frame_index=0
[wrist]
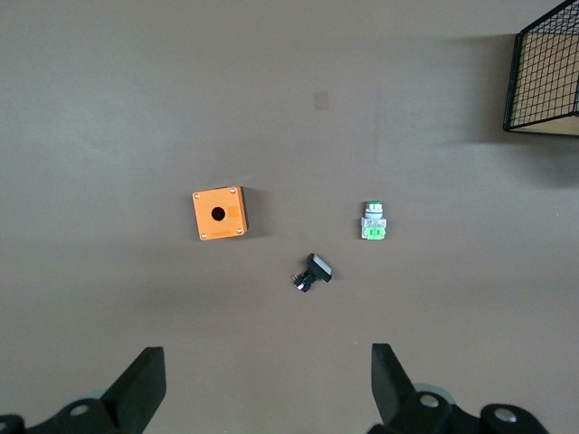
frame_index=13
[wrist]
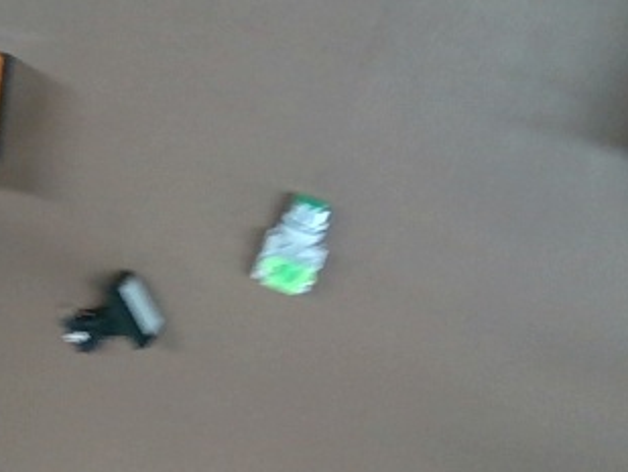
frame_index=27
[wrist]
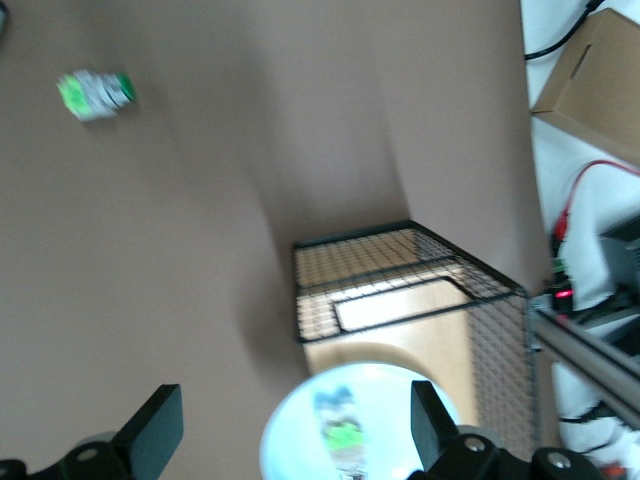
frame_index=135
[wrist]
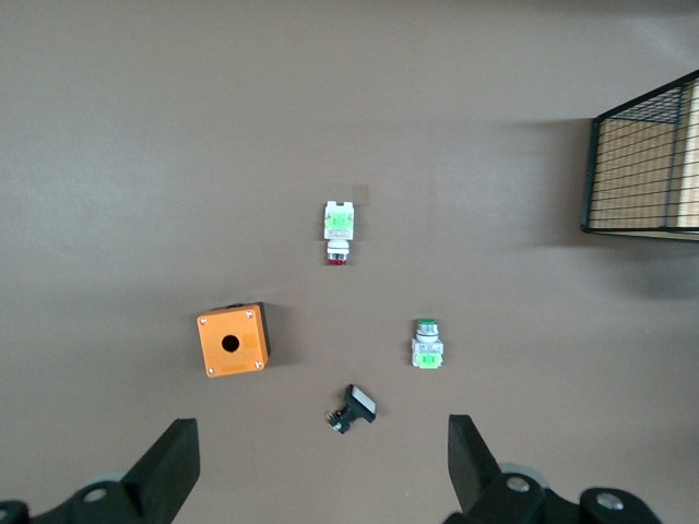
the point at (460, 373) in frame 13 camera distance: 23 inches.
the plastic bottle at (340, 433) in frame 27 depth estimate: 14 inches.
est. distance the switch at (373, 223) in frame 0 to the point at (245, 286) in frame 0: 10 inches.
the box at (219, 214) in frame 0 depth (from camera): 22 inches.
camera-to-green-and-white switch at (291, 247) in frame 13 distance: 21 inches.
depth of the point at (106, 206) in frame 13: 21 inches.
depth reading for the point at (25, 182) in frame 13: 21 inches.
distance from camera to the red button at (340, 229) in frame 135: 22 inches.
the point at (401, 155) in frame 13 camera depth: 22 inches.
